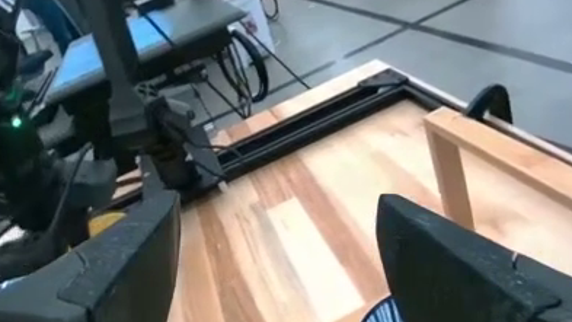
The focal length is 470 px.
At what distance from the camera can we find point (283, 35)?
4165 millimetres

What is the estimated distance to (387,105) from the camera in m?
0.739

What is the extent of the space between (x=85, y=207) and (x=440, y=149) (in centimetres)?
34.4

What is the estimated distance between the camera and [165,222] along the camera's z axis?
8.9 centimetres

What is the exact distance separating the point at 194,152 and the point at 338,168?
21.5 cm

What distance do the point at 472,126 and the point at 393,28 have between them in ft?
10.848

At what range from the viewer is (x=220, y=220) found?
63.4 cm

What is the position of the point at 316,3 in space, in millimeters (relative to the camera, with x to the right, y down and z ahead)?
(295, -1567, 4658)

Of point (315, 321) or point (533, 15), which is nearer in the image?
point (315, 321)

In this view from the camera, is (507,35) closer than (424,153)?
No

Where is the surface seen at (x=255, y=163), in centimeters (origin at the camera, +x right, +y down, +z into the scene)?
(-4.8, 0.4, 71.0)

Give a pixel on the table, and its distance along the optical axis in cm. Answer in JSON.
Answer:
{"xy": [304, 233], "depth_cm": 56.1}

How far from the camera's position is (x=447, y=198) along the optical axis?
15.52 inches

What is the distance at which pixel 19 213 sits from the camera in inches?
17.16

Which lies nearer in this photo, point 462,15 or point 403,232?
point 403,232

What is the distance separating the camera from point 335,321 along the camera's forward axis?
42.7 centimetres

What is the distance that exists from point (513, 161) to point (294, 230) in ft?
1.034

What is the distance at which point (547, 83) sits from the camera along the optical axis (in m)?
2.271

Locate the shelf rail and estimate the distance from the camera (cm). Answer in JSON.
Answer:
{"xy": [537, 179], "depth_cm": 27.6}
